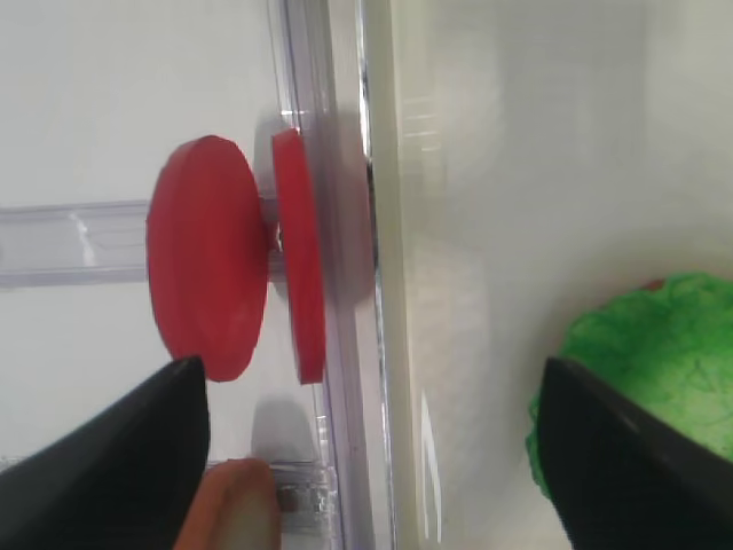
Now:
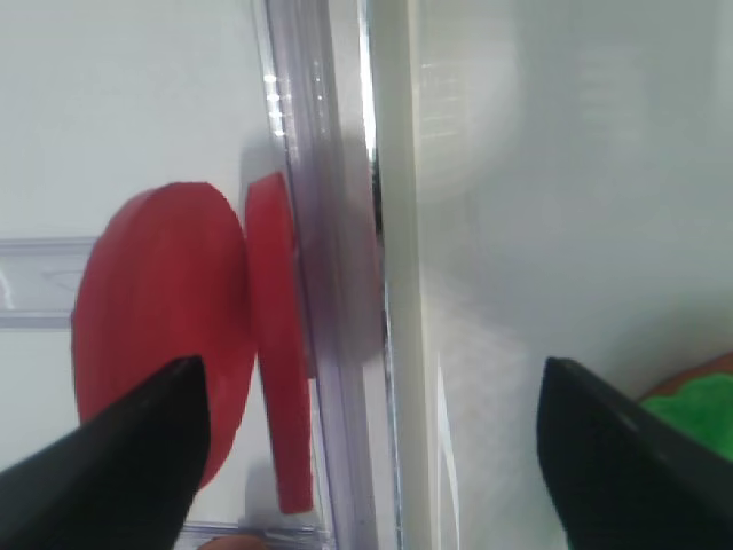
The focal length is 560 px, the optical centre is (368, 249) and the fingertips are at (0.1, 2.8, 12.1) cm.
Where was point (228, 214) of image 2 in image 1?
[247, 172]
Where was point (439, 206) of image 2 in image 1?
[419, 177]
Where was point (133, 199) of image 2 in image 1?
[182, 146]
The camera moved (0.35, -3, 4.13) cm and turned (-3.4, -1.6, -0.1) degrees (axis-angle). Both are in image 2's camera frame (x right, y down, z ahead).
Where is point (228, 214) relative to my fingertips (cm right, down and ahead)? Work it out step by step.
Same point in image 1: (247, 172)
Lens distortion: small
Corrected for the turn = (247, 172) rotated by (3.4, 1.6, 0.1) degrees = (262, 138)
Shift in y = 138 - 214 = -76 px
Pixels from centre = 138 - 249 = -111 px
Depth = (focal length * move down - pixels from centre * move ahead) / shift = (560 * (-3) - (-111) * 4.13) / (-76) = (-1680 - (-458.43)) / (-76) = -1221.57 / (-76) = 16.1 cm
Right of the camera = (x - centre x) * depth / focal length = (228 - 368) * 16.1 / 560 = -4.0 cm
Down from the camera = (y - centre y) * depth / focal length = (214 - 249) * 16.1 / 560 = -1.0 cm
Offset = (right, down, depth) - fingertips = (-4.0, -1.0, 16.1) - (0.1, 2.8, 12.1) = (-4.1, -3.8, 4.0) cm
Would closing now pinch that exact spot? no
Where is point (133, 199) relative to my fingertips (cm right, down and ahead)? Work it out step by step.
Same point in image 1: (182, 146)
Lens distortion: small
Corrected for the turn = (182, 146) rotated by (3.4, 1.6, 0.1) degrees = (197, 112)
Shift in y = 112 - 199 = -87 px
Pixels from centre = 112 - 249 = -137 px
Depth = (focal length * move down - pixels from centre * move ahead) / shift = (560 * (-3) - (-137) * 4.13) / (-87) = (-1680 - (-565.81)) / (-87) = -1114.19 / (-87) = 12.8 cm
Right of the camera = (x - centre x) * depth / focal length = (133 - 368) * 12.8 / 560 = -5.4 cm
Down from the camera = (y - centre y) * depth / focal length = (199 - 249) * 12.8 / 560 = -1.1 cm
Offset = (right, down, depth) - fingertips = (-5.4, -1.1, 12.8) - (0.1, 2.8, 12.1) = (-5.5, -3.9, 0.7) cm
Would closing now pinch that exact spot? no
